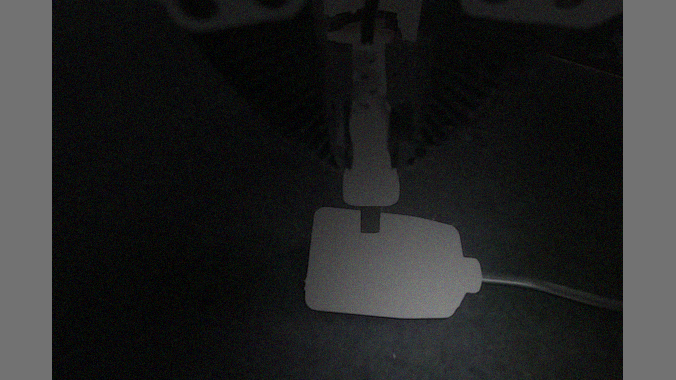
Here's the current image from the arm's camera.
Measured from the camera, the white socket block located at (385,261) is fourteen centimetres away.
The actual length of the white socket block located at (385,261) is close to six centimetres.
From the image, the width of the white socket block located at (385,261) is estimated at three centimetres.
